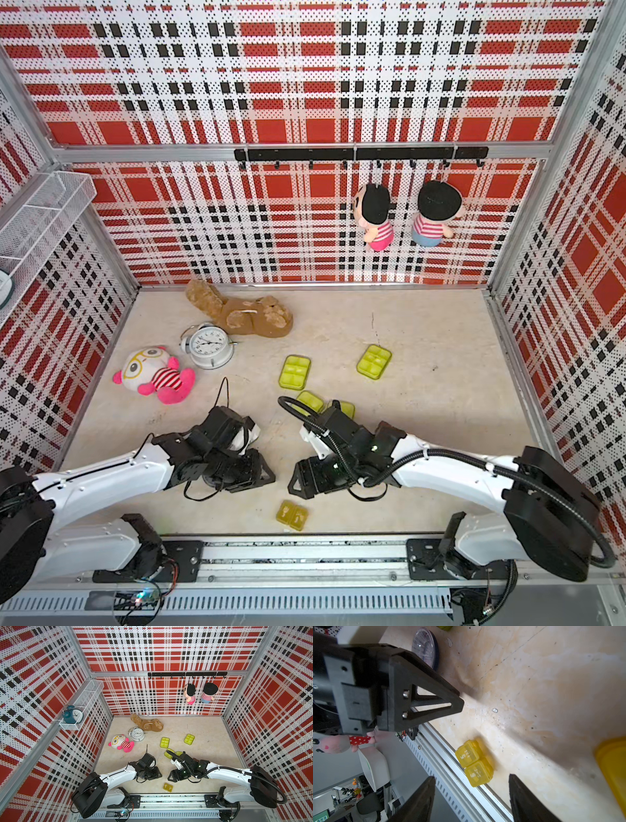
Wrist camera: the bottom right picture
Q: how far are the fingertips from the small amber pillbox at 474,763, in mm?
61 mm.

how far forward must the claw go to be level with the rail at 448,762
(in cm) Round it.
11 cm.

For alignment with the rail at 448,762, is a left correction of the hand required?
Yes.

